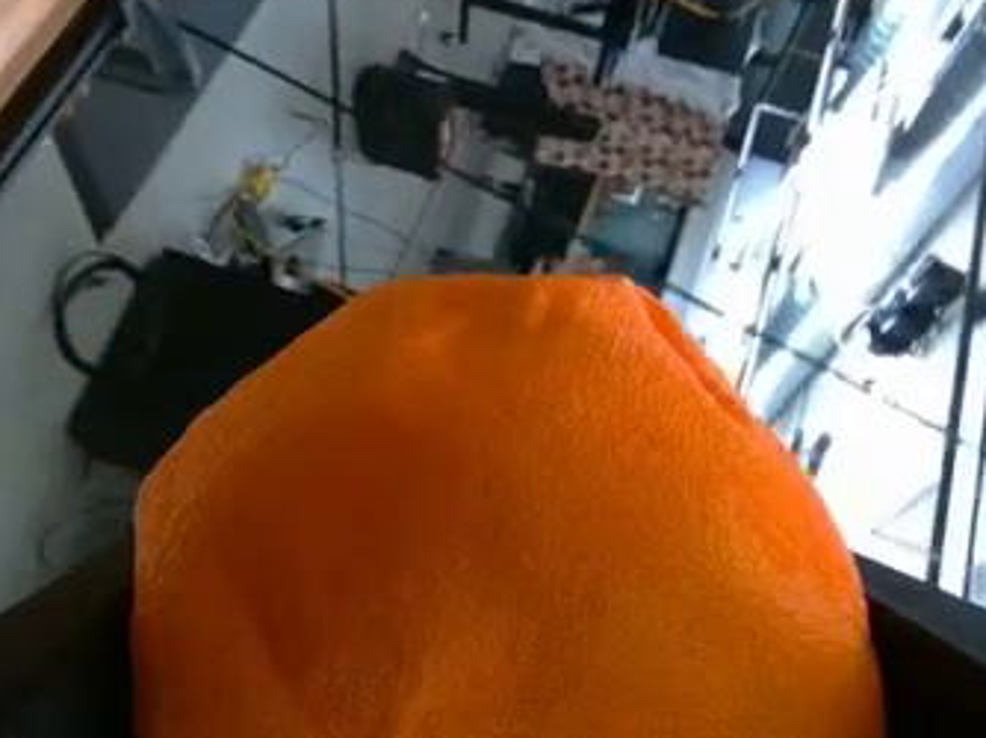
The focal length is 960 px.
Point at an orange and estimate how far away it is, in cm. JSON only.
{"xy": [506, 597], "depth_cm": 7.8}
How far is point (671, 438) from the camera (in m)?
0.083
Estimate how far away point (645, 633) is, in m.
0.077
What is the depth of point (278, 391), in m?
0.088
